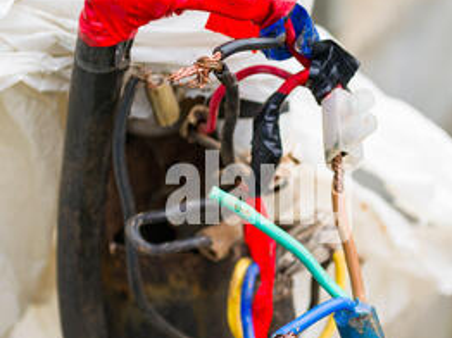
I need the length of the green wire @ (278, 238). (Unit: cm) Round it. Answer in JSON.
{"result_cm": 6}
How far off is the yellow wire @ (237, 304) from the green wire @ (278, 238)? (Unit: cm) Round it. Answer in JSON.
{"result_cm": 7}
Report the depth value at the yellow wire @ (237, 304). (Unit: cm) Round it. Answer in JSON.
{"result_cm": 61}
